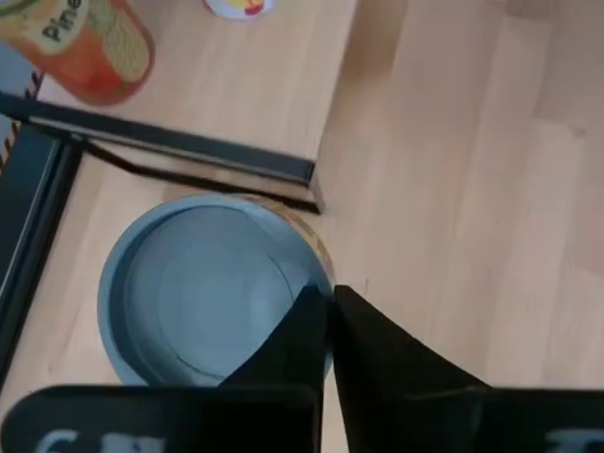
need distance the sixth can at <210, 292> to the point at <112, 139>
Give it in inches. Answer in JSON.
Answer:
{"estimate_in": 6.1}
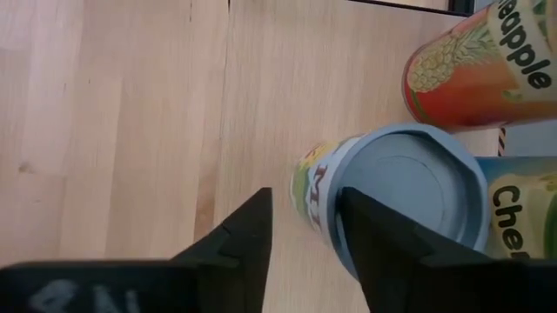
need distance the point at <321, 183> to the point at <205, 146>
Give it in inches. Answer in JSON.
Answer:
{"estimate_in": 9.0}
